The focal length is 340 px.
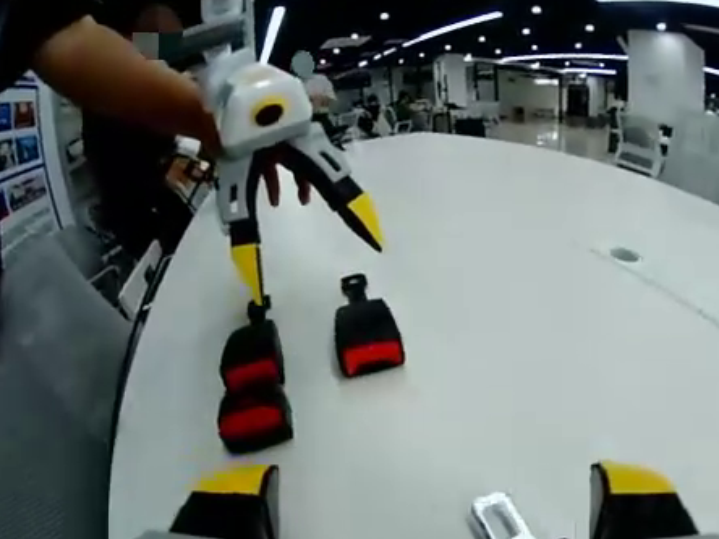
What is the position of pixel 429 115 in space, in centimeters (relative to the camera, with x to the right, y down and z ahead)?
(107.5, -263.6, 530.4)

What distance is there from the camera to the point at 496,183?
26.76 inches

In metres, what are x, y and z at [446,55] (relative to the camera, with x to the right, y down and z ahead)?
(1.358, -3.992, 5.264)

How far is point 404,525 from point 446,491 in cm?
3.2

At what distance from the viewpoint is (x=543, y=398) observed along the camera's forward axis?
197 millimetres

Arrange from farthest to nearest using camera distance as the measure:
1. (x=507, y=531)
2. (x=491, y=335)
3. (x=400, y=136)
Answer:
(x=400, y=136) → (x=491, y=335) → (x=507, y=531)

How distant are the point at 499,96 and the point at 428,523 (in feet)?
22.055

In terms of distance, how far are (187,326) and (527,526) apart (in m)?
0.397

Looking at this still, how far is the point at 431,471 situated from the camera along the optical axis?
171 mm

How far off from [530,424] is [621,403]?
0.239ft

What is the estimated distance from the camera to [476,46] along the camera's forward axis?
524.5 centimetres

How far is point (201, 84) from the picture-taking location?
0.751 feet

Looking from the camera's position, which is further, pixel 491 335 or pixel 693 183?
pixel 693 183

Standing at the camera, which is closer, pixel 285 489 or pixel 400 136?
pixel 285 489

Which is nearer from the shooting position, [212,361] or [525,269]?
[212,361]

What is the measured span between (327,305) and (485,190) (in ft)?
1.465

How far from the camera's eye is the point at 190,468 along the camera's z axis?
198 millimetres

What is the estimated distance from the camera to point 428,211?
0.563 metres

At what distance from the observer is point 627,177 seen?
27.84 inches

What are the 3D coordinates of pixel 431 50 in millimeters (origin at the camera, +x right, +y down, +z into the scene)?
(1152, -4293, 5556)

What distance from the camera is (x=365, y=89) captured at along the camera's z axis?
6.024 m

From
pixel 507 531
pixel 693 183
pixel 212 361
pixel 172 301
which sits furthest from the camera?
pixel 693 183

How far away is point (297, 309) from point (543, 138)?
19.294 ft
